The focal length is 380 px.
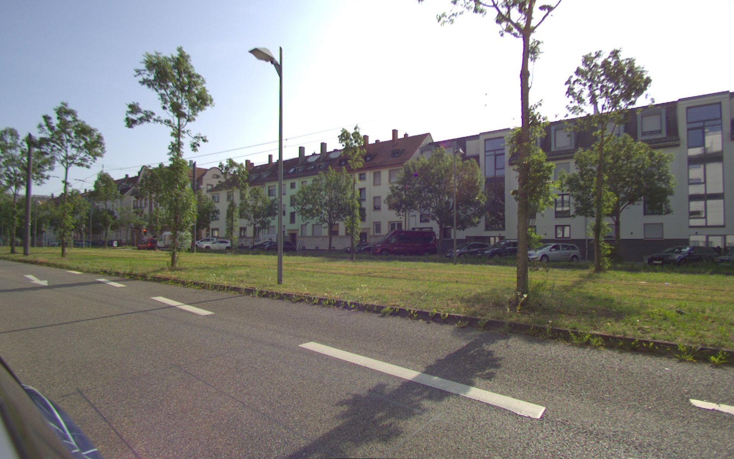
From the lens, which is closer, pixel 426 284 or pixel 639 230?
pixel 426 284

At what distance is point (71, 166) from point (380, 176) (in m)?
31.9

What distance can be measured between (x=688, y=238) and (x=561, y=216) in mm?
9179

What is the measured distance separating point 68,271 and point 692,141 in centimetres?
4671

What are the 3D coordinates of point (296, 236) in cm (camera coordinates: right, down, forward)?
(-962, 128, 5626)

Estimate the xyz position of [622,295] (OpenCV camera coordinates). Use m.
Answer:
(6.11, 1.52, 8.93)

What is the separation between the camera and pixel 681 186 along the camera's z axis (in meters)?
30.1

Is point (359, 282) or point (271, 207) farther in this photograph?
point (271, 207)

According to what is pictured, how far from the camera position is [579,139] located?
36046 millimetres

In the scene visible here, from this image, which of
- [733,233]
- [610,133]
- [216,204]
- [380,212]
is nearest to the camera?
[610,133]

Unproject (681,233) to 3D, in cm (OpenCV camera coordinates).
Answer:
(2520, 40, 3006)

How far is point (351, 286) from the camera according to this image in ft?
32.5

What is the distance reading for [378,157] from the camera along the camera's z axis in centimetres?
5009

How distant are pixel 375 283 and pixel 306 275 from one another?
305 centimetres

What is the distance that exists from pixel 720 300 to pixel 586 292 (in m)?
2.42

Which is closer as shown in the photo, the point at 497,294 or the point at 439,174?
the point at 497,294

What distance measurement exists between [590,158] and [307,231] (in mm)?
38026

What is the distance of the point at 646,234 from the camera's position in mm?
31483

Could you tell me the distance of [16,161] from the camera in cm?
2934

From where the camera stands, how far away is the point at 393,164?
150 ft

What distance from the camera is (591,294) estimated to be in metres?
8.76

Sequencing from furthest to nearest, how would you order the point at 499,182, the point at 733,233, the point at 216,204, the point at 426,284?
the point at 216,204, the point at 499,182, the point at 733,233, the point at 426,284

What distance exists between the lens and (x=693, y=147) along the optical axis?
1178 inches
